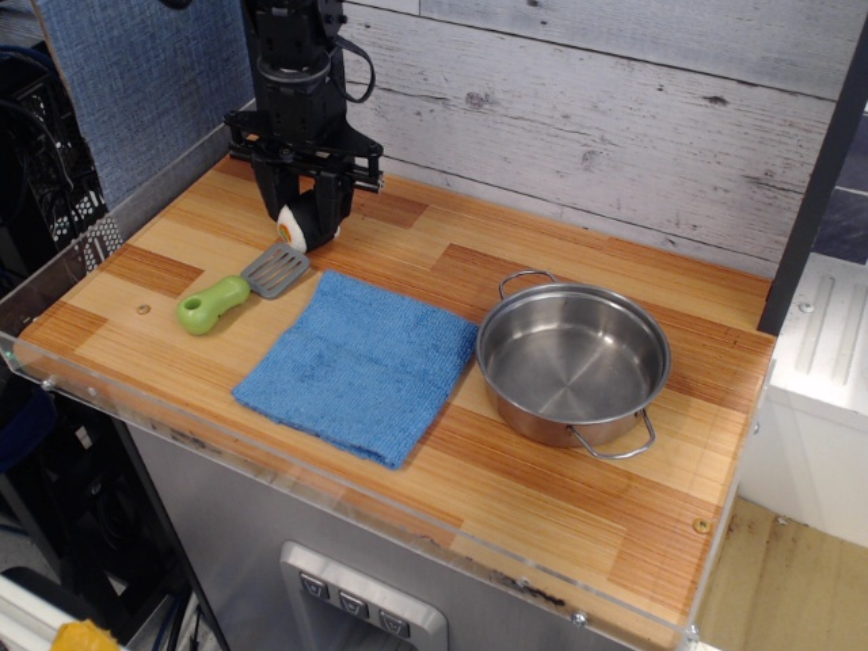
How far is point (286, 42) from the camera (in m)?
0.436
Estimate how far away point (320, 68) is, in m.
0.449
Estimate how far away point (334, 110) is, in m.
0.489
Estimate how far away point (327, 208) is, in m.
0.501
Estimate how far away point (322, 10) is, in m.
0.424
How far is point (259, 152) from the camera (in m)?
0.497
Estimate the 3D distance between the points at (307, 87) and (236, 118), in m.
0.068
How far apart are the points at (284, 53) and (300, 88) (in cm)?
2.0
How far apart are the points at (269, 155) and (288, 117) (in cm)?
3.9
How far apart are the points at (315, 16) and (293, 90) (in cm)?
4.1
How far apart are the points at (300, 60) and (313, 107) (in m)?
0.030
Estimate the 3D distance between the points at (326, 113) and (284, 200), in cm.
7.0
